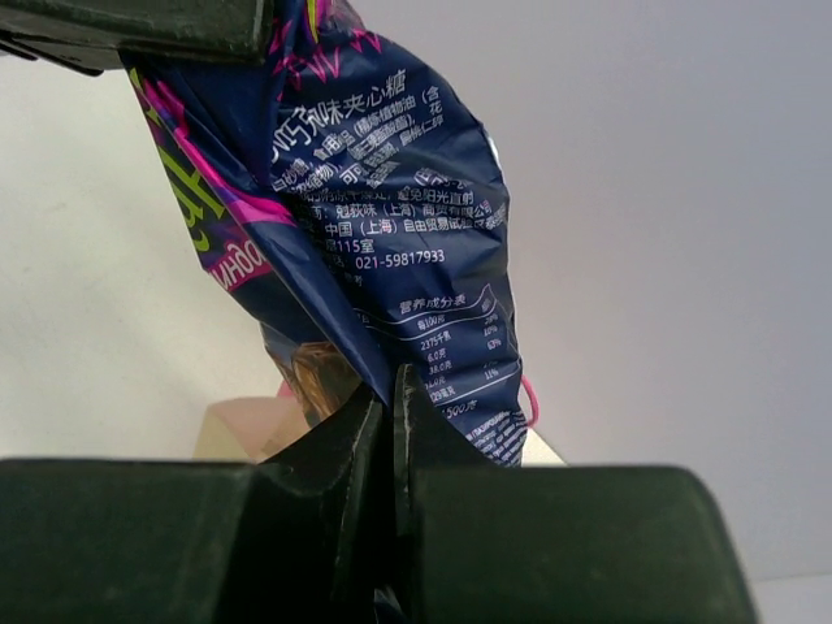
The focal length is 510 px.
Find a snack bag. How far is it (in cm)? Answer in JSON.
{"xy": [336, 178], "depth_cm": 12.1}
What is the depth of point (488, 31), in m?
0.475
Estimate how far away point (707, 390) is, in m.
0.521
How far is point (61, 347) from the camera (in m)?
0.529
